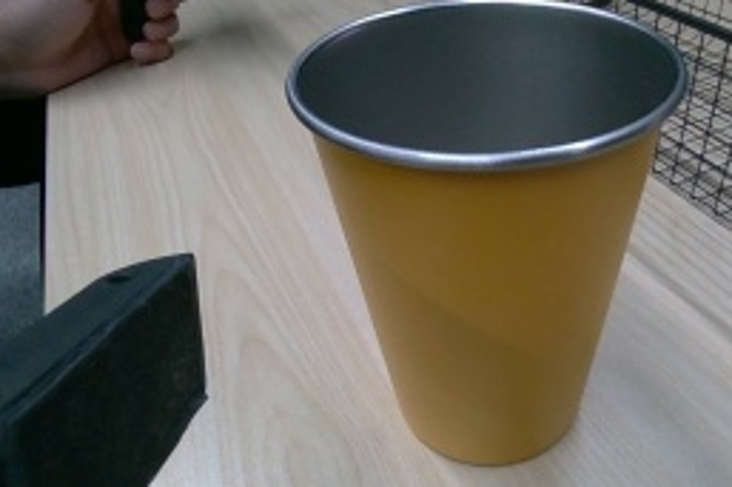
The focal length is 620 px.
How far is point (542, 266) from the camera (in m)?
0.126
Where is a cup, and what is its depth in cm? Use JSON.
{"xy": [488, 229], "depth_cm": 11.7}
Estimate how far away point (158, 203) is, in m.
0.301
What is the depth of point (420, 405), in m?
0.173
